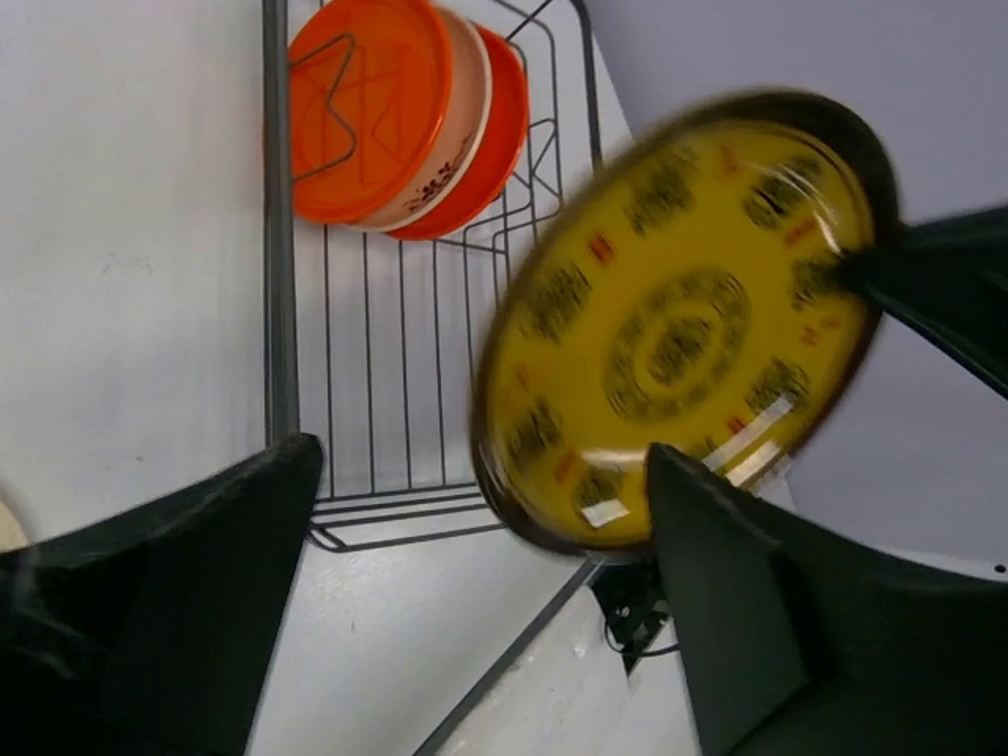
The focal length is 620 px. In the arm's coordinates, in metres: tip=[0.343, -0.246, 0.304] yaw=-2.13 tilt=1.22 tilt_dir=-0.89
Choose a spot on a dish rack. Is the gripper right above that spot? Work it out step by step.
Dish rack: pixel (375, 318)
Spot straight below the gripper: (184, 488)
Gap right in the picture ≈ 0.112 m
Gap up in the picture ≈ 0.124 m
Picture right, in the arm's axes = (cos(yaw), sin(yaw)) = (cos(-2.13), sin(-2.13)) = (-0.531, -0.848)
Picture up, in the arm's axes = (-sin(yaw), cos(yaw)) = (0.848, -0.531)
Move = gap right × picture right + gap up × picture up = 0.112 × (-0.531, -0.848) + 0.124 × (0.848, -0.531) = (0.046, -0.161) m
Target = tip + move = (0.343, -0.246) + (0.046, -0.161) = (0.389, -0.407) m
Distance to move = √(0.046² + (-0.161)²) = 0.167 m
Lined up (within 0.02 m)? 0.167 ≥ 0.02, so no
